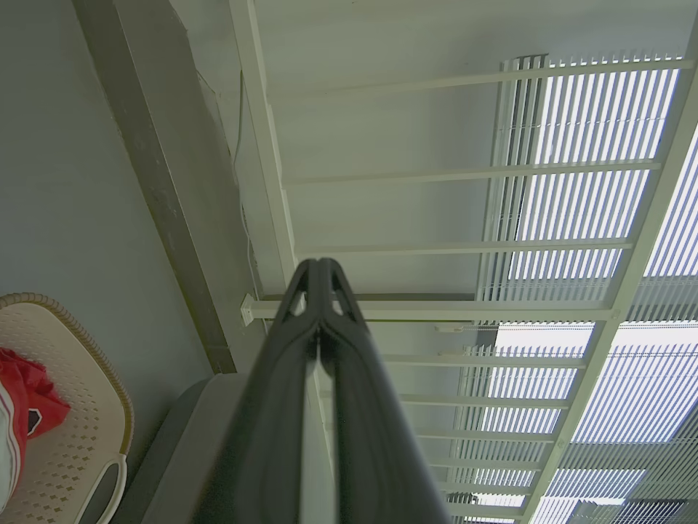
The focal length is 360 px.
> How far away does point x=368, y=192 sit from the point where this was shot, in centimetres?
103.8 cm
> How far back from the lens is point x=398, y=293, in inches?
46.0 in
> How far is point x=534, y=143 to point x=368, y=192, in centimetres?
42.1 cm
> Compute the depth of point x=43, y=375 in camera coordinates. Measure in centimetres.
39.6 cm
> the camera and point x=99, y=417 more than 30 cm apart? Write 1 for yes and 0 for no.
1
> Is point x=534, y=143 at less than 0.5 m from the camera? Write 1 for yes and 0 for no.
0
